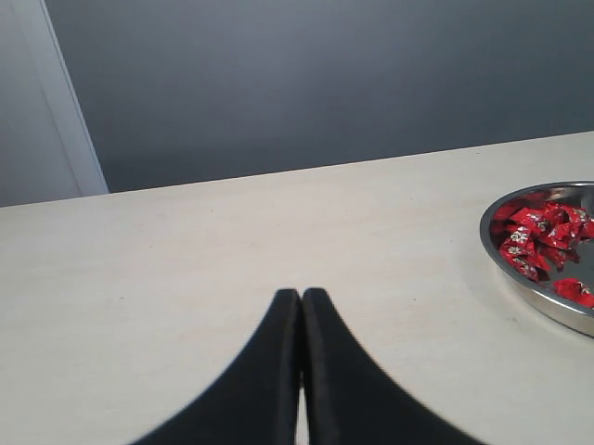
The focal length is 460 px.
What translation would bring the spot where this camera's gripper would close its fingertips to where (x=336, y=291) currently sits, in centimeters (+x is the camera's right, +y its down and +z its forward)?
(3.9, 5.6, 32.6)

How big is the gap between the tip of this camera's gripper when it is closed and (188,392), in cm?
27.6

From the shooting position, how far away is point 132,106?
898 millimetres

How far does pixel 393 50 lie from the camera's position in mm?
891

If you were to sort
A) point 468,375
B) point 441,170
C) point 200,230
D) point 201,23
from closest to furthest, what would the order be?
1. point 468,375
2. point 200,230
3. point 441,170
4. point 201,23

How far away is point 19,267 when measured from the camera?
0.54 meters

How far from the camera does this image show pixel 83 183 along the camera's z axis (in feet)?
2.96

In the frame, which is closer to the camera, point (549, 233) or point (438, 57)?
point (549, 233)

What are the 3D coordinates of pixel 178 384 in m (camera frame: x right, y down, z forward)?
(-0.092, 0.144, 0.364)

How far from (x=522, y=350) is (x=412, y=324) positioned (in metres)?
0.09

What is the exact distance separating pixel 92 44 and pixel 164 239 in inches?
18.64

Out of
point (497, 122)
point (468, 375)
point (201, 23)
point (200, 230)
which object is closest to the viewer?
point (468, 375)

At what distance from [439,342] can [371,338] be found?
0.06 meters

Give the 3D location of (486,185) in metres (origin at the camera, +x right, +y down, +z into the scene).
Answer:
(0.258, -0.022, 0.619)

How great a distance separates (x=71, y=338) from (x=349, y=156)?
0.69m

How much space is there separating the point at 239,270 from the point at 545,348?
0.29 m

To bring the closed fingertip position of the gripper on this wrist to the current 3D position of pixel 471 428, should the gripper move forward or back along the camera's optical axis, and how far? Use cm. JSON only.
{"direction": "forward", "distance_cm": 18.9}

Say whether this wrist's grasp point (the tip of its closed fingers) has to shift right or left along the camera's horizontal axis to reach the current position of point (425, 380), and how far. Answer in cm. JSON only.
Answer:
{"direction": "right", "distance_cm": 9.6}

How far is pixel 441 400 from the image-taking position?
330mm

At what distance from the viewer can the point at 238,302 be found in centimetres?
44.5

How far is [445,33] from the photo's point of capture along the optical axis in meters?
0.89

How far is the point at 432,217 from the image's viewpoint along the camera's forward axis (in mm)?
557

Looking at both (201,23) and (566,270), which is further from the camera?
(201,23)

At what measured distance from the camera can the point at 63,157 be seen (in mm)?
877

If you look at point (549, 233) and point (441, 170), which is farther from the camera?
point (441, 170)

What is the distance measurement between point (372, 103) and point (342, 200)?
0.39m

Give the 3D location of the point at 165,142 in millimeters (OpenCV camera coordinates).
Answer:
(-264, -122, 933)
